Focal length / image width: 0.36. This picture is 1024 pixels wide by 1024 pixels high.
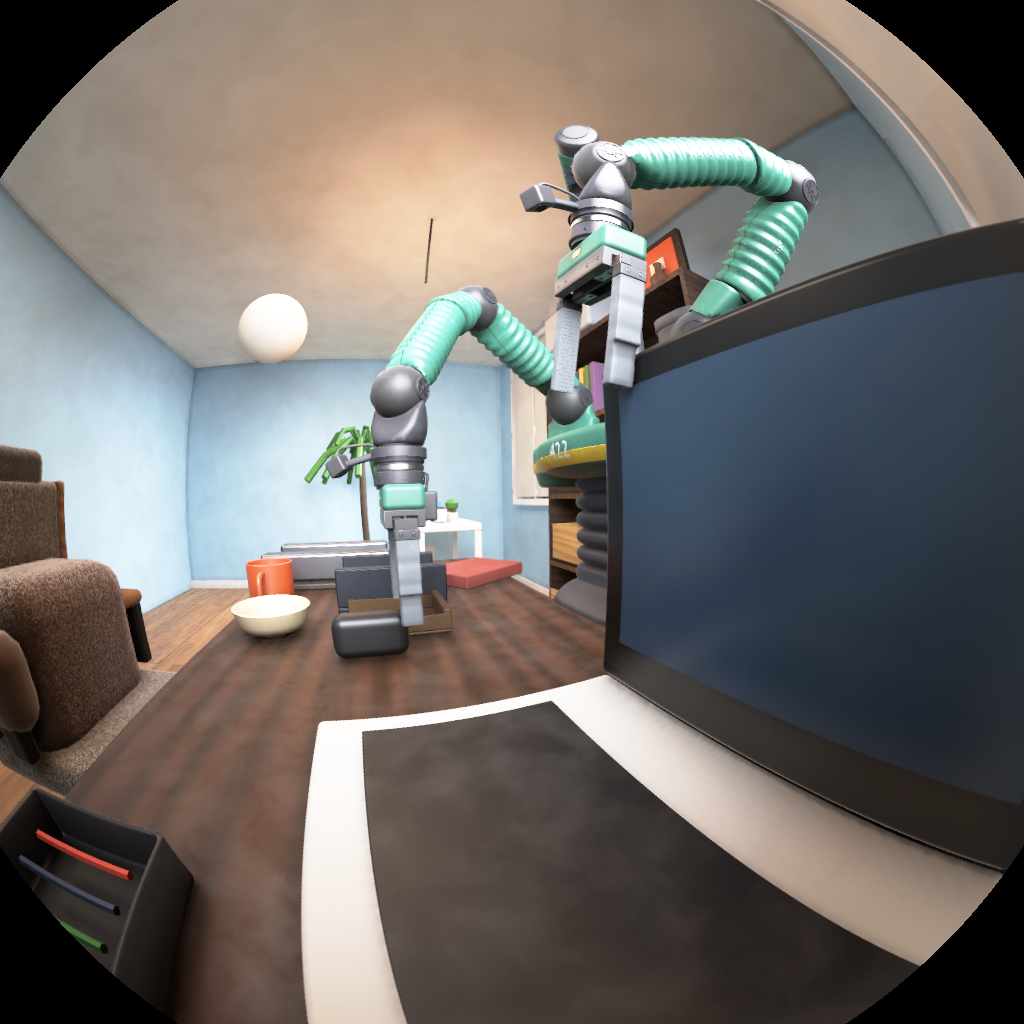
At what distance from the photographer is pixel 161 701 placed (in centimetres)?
21.9

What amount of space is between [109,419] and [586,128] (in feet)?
12.064

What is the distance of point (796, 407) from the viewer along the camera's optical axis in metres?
0.152

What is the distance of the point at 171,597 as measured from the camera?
2691 millimetres

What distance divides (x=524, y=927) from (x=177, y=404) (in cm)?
489.5

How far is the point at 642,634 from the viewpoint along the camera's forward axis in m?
0.282

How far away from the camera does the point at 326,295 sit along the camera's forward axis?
2.431m

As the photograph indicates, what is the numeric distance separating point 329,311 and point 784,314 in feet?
11.682

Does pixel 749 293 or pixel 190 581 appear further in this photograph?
pixel 190 581

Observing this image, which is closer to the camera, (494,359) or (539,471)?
(539,471)

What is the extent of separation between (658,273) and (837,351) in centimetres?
168.2

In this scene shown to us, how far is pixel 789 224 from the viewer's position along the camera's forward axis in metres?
0.284

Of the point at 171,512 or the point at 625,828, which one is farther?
the point at 171,512

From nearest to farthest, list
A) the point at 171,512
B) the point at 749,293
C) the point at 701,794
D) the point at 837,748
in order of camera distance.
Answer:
the point at 837,748, the point at 701,794, the point at 749,293, the point at 171,512

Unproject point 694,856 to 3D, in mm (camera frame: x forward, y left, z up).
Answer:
(107, -89, -167)

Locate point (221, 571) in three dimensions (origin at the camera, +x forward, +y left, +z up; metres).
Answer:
(3.384, 3.447, -0.706)

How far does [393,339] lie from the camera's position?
11.527 feet

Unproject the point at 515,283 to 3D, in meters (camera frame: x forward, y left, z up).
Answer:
(2.575, -0.028, 1.839)

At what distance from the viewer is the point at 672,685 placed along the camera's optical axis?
246mm

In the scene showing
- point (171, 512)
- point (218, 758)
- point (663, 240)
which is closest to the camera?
point (218, 758)

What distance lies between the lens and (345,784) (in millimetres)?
174

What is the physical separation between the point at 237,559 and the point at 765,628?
15.545 feet

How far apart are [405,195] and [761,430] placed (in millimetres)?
2297
